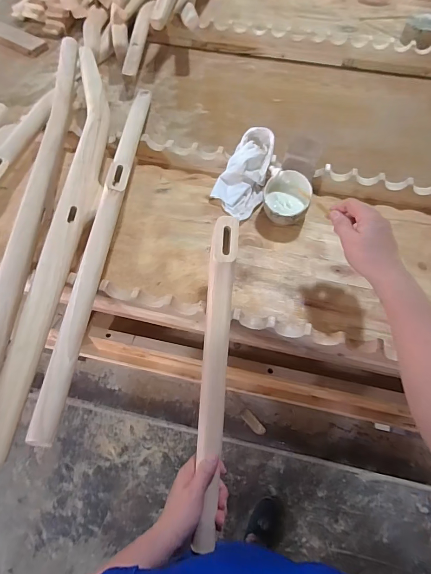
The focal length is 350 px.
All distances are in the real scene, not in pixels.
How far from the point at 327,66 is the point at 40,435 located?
3.378ft

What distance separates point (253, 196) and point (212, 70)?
0.487 meters

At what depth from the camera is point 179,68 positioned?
929 millimetres

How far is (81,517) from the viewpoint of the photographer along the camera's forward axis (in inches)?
46.30

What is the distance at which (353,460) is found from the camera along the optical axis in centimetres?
62.1

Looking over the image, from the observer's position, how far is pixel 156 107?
846mm

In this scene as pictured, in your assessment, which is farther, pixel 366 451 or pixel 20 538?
pixel 20 538

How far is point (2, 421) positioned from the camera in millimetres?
402

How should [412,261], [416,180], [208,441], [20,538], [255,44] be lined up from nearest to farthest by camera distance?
[208,441] → [412,261] → [416,180] → [255,44] → [20,538]

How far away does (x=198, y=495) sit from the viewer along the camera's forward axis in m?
0.427

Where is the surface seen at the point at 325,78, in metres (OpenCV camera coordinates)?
(0.279, -0.528, 0.910)

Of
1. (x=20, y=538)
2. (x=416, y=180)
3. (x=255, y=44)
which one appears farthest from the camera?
(x=20, y=538)

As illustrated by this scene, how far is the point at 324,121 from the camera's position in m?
0.810

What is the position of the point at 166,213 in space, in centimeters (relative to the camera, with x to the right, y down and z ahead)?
(-9.0, -13.6, 65.6)

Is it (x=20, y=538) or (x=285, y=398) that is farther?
(x=20, y=538)

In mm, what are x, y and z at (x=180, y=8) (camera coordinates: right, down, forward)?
(-87, -685, 880)

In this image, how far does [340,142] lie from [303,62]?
31.9cm

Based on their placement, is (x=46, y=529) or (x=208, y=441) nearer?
(x=208, y=441)

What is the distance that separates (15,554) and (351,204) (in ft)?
4.648

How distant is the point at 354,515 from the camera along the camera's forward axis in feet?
3.927

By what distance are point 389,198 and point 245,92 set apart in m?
0.457

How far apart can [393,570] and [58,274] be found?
133.0 centimetres

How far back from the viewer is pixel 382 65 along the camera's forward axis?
90.2 centimetres
